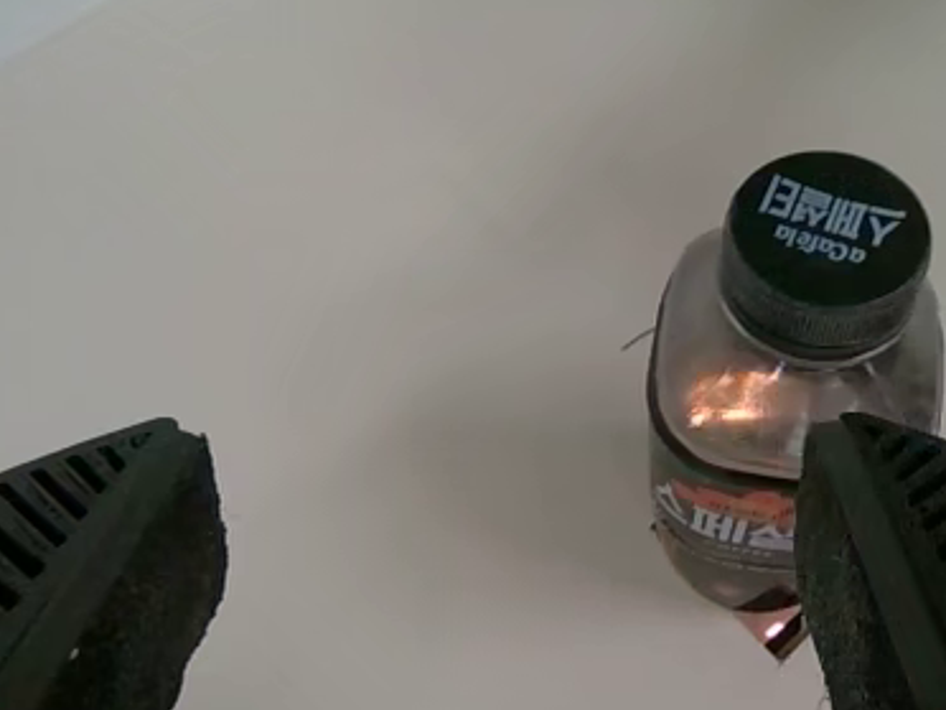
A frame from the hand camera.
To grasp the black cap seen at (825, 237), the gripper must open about 3.8 cm.
